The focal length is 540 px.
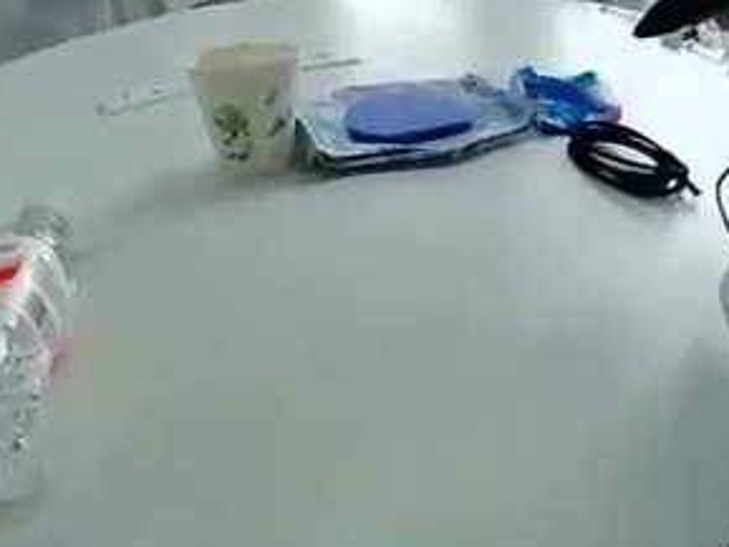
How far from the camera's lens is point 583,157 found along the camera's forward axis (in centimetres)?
39.8

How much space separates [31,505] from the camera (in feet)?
0.524

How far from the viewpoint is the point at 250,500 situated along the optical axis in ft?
0.565

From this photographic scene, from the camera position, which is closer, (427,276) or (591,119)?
(427,276)

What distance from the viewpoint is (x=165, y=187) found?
34.9cm

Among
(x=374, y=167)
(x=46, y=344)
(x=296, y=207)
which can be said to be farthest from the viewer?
(x=374, y=167)

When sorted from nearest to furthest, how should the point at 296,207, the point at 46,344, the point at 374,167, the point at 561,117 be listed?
the point at 46,344 → the point at 296,207 → the point at 374,167 → the point at 561,117

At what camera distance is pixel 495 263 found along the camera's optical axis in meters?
0.289

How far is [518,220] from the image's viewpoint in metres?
0.327

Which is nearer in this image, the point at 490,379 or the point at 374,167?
the point at 490,379

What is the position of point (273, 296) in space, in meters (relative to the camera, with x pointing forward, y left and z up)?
(0.260, 0.045, -0.011)

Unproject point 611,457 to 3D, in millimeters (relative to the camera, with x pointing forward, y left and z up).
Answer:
(196, -107, -68)

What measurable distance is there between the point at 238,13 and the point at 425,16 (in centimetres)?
33.0

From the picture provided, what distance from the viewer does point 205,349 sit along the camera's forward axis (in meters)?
0.230

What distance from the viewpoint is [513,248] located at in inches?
11.88

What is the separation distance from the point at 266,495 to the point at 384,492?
4.3 cm

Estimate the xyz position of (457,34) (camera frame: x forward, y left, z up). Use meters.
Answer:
(0.748, -0.158, 0.366)

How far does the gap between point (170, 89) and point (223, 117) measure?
255 millimetres

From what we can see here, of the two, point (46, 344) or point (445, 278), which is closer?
point (46, 344)

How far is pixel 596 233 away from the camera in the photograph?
12.80 inches

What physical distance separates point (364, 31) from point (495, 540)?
0.718 metres

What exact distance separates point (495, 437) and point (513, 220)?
16.4 cm

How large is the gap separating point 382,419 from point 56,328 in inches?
5.98
